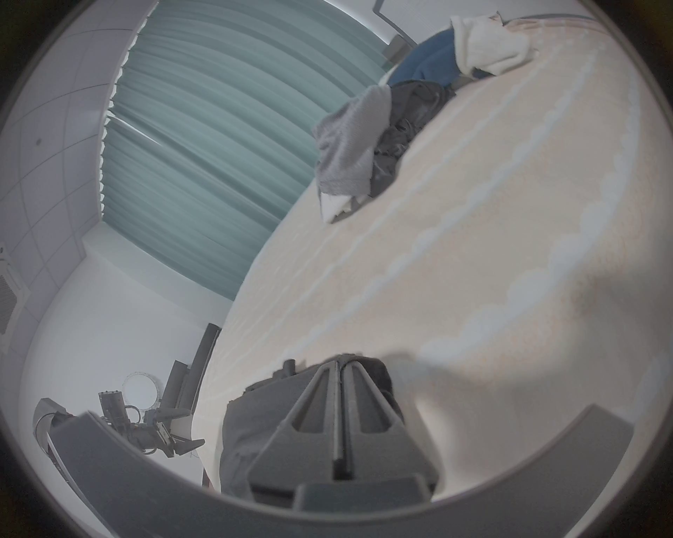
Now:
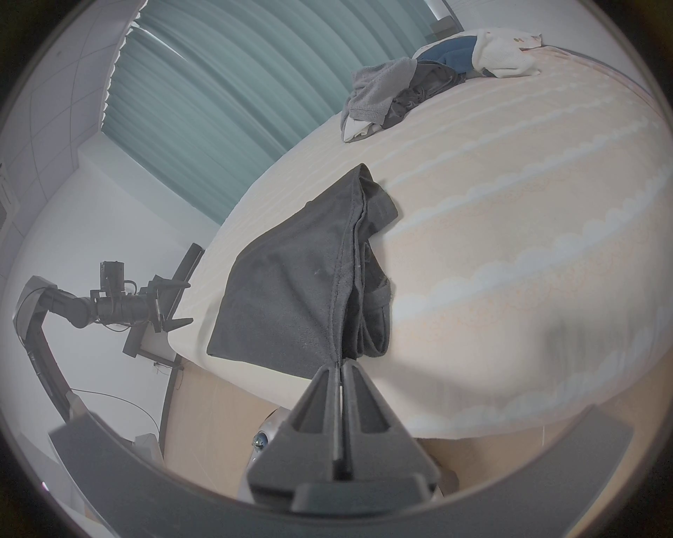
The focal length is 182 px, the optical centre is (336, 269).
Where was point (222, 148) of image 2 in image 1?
[219, 228]
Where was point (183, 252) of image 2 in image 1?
[201, 332]
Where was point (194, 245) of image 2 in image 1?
[210, 325]
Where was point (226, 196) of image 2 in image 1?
[233, 273]
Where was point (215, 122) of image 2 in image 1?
[206, 205]
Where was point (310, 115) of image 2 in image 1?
[294, 179]
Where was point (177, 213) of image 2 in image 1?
[189, 296]
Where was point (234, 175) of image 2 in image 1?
[236, 252]
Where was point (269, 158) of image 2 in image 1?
[265, 230]
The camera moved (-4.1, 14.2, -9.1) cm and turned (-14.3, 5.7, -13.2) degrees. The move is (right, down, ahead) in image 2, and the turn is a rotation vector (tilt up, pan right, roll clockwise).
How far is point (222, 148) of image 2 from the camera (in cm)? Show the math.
Same point in image 1: (219, 228)
Lens distortion: too large to triangulate
Estimated depth ~ 146.7 cm
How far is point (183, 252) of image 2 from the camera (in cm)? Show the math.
Same point in image 1: (201, 332)
Lens distortion: too large to triangulate
Estimated depth ~ 216.3 cm
